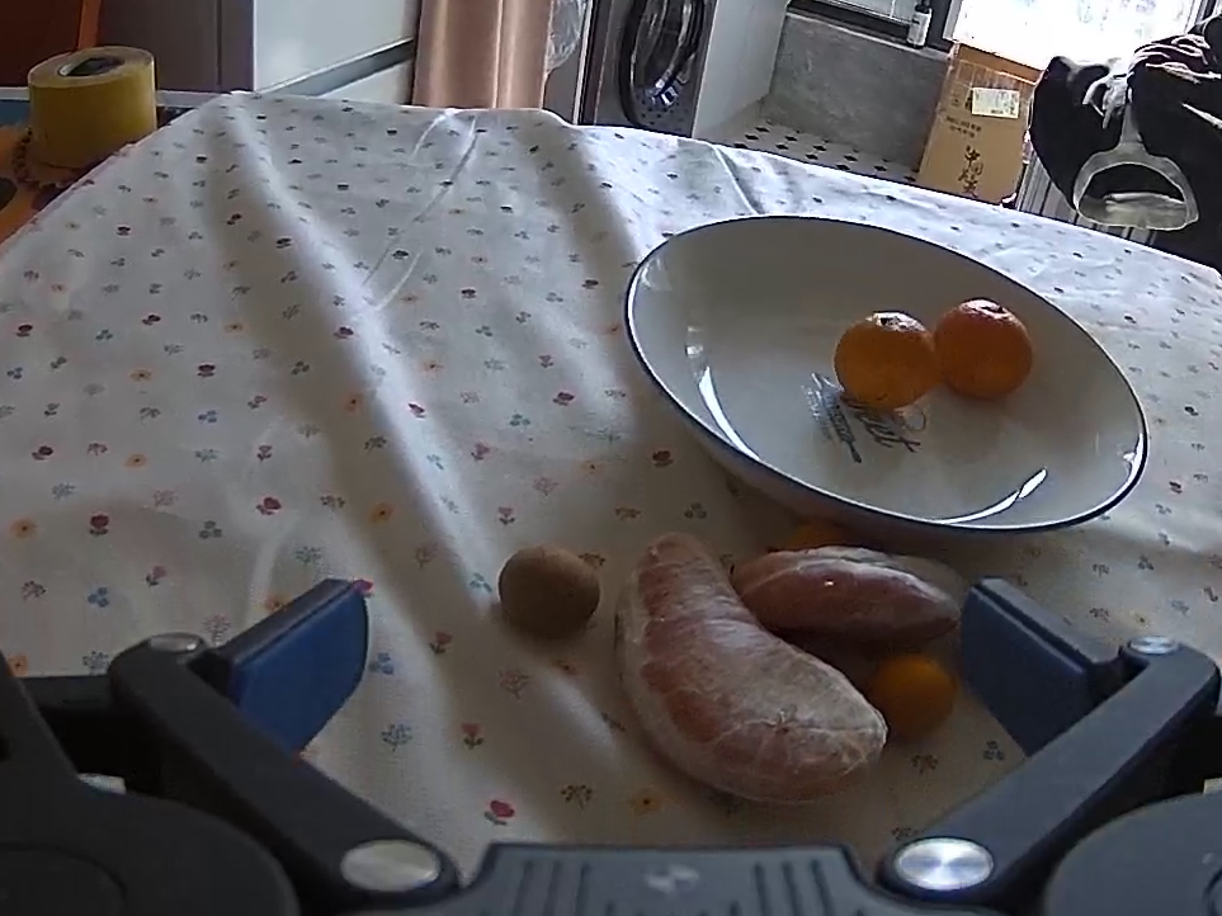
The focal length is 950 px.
Seen from the camera, which is farther off, the small brown longan or the yellow tape roll? -> I think the yellow tape roll.
Grasp planning: width of the small brown longan (m)? -> Close to 0.029 m.
Need depth of the orange fruit at (984, 346) from the camera. Measure in m. -> 0.377 m or so.
what's the real distance the orange fruit at (984, 346) to the small brown longan at (547, 586)
Measure in m. -> About 0.217 m, straight-line.
